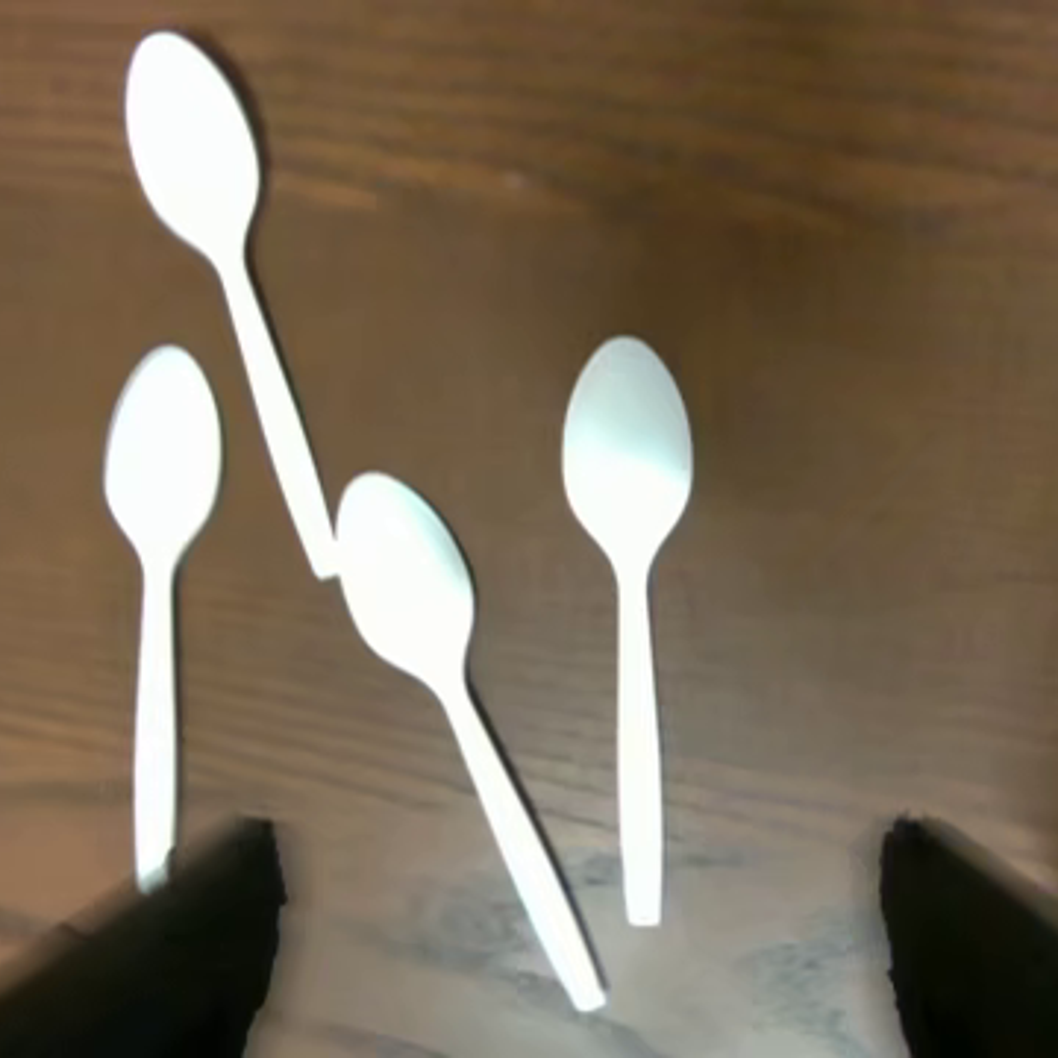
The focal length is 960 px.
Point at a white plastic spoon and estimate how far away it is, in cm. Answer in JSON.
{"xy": [627, 421], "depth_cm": 27.8}
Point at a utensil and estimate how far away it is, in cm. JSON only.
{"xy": [404, 568], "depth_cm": 28.5}
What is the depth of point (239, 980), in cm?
8.9
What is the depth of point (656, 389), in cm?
27.8
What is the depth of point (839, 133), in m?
0.27
